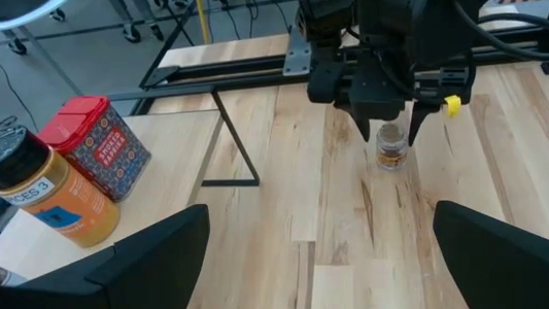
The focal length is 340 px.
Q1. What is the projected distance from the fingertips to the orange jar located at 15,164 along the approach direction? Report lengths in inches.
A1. 4.5 inches forward.

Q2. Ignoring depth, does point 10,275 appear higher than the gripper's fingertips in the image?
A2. Nope.

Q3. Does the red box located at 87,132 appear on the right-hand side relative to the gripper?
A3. nope

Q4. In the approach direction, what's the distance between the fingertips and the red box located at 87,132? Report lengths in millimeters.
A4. 175 millimeters in the pointing direction.

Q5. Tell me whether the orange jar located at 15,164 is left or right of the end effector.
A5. Left.

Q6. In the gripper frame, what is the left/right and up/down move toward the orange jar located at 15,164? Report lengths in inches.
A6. Move 7.9 inches left and 0.9 inches down.

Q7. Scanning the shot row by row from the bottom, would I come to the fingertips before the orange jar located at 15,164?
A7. Yep.

